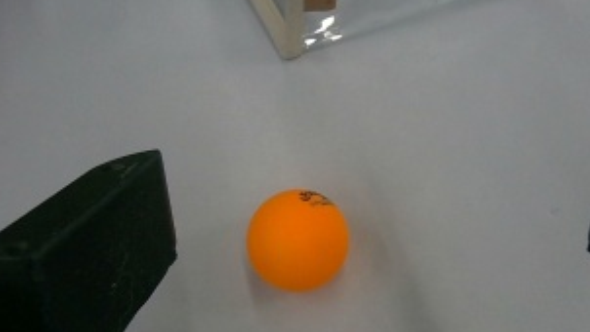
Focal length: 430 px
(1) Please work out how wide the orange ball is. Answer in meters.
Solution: 0.038 metres
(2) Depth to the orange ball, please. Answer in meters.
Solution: 0.155 metres
